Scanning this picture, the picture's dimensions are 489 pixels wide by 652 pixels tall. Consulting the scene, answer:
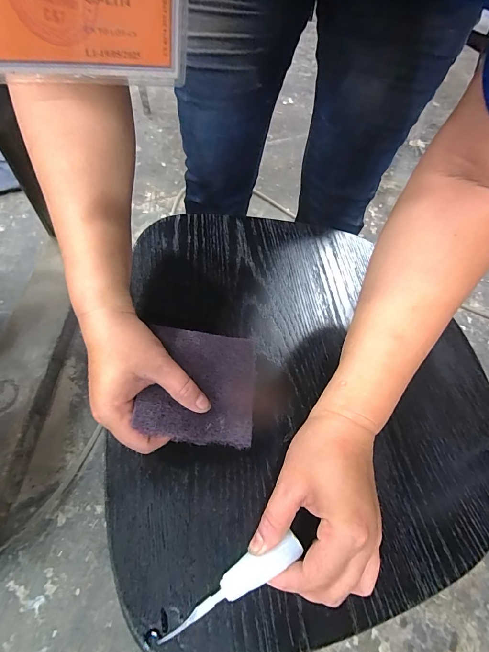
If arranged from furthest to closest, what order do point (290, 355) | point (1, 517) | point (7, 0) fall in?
point (1, 517)
point (290, 355)
point (7, 0)

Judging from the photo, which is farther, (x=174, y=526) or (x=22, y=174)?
(x=22, y=174)

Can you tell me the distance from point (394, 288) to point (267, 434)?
171mm

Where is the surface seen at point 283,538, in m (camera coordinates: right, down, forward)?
(0.028, 0.151, 0.231)

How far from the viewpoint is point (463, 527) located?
0.919 ft

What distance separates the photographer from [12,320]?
2.293 ft

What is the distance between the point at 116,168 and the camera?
0.276 meters

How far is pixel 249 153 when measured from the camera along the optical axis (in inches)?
20.28

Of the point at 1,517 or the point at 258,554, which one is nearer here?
the point at 258,554

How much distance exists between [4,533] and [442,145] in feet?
2.665

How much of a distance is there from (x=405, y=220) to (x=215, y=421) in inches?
9.06

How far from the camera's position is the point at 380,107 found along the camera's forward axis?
0.417 meters

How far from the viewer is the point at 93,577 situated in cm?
60.4

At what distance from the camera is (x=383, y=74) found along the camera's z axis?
39.6cm

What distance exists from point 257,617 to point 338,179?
20.39 inches

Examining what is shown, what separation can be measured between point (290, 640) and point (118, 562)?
5.14 inches

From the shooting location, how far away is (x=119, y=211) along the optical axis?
0.281 m

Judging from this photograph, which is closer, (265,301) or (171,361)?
(171,361)

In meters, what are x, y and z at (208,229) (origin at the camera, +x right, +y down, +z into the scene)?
(-0.046, -0.126, 0.420)

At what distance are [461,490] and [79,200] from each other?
41.7cm

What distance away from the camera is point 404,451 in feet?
1.024

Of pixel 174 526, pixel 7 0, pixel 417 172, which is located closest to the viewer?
pixel 7 0

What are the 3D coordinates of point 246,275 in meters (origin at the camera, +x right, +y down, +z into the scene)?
(0.002, -0.063, 0.399)
